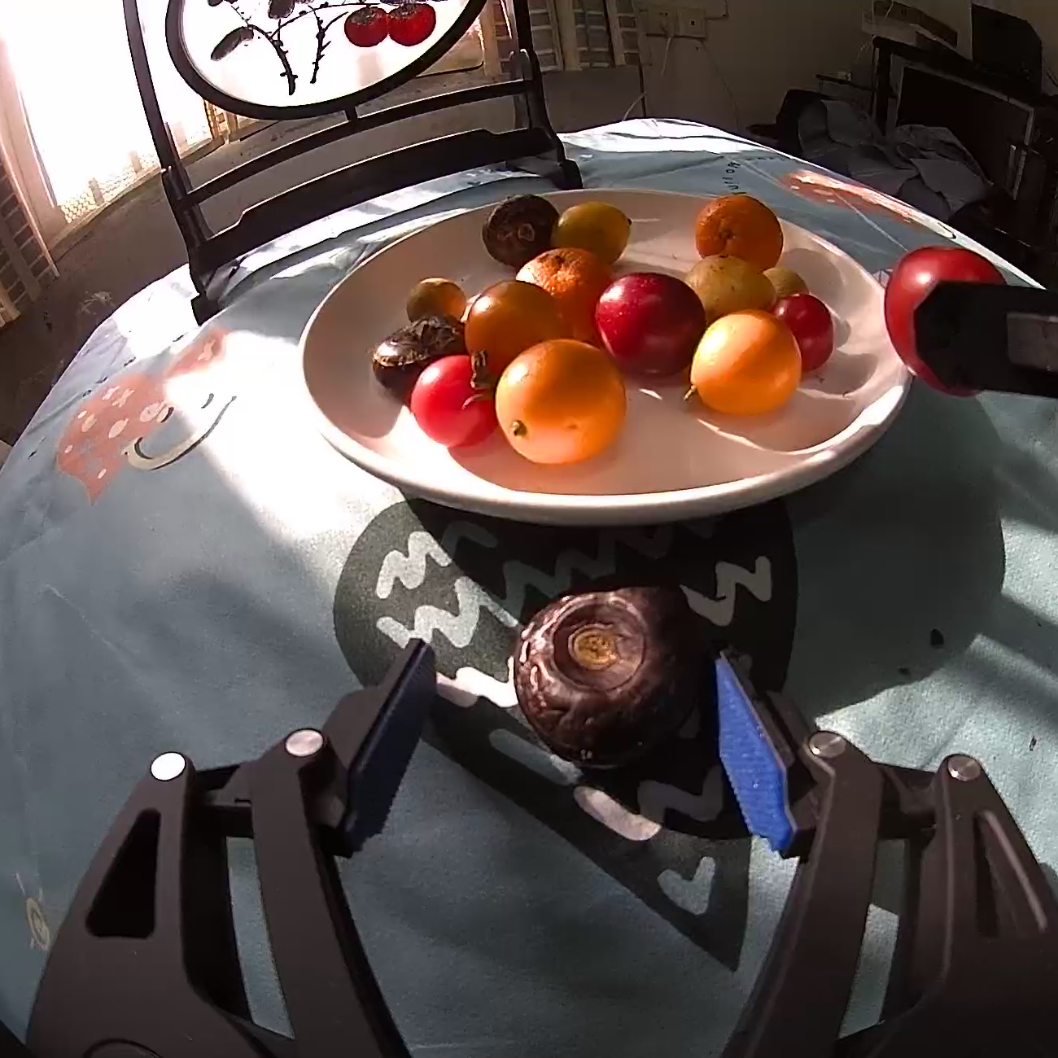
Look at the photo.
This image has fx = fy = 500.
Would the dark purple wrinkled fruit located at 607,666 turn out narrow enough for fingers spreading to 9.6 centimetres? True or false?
true
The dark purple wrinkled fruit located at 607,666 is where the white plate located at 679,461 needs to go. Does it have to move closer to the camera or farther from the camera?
closer
